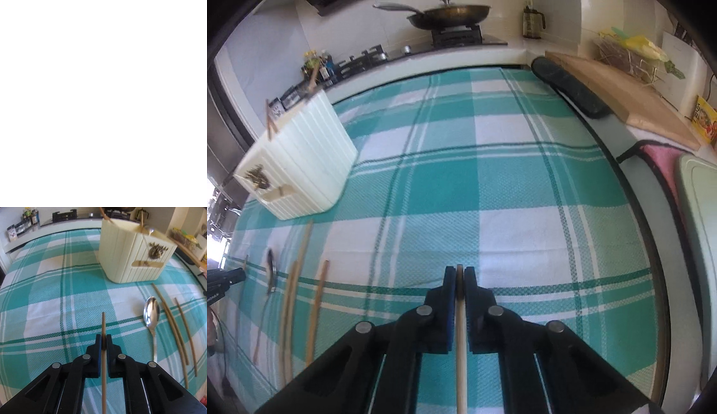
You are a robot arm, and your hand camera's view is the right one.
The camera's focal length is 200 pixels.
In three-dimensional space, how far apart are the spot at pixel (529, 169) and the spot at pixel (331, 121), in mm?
258 mm
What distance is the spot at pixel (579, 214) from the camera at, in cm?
16.3 cm
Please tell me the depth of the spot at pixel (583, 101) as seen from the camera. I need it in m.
0.201 m
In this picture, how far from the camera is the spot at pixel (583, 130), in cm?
22.8 cm
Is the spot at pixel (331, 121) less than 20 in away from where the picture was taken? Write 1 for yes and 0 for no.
1
